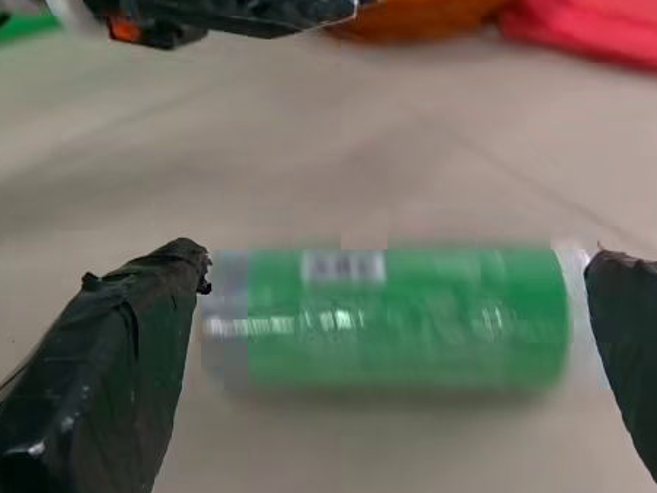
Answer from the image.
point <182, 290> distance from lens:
0.092 m.
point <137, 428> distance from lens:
0.073 m.
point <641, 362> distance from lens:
0.081 m.
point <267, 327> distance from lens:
0.200 m.
